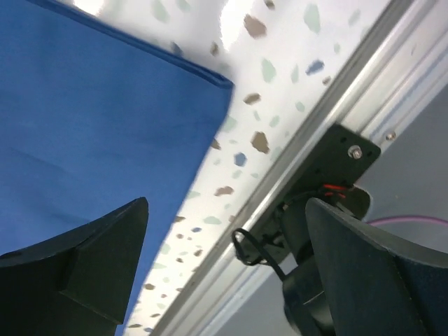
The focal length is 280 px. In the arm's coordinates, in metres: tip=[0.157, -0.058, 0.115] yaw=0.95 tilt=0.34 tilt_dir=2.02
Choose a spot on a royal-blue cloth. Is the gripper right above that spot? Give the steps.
Royal-blue cloth: at (110, 120)
Where the gripper would land: (207, 127)
Error right in the picture ≈ -0.076 m
Error up in the picture ≈ 0.013 m
Picture right, in the arm's axes = (cos(yaw), sin(yaw)) = (cos(0.95), sin(0.95)) = (0.582, 0.813)
Picture up, in the arm's axes = (-sin(yaw), cos(yaw)) = (-0.813, 0.582)
Move = error right · picture right + error up · picture up = -0.076 · (0.582, 0.813) + 0.013 · (-0.813, 0.582) = (-0.055, -0.054) m
Target = tip + move = (0.157, -0.058) + (-0.055, -0.054) = (0.102, -0.112) m
Length of the move = √((-0.055)² + (-0.054)²) = 0.077 m
Lined up (within 0.02 m)? 0.077 ≥ 0.02, so no
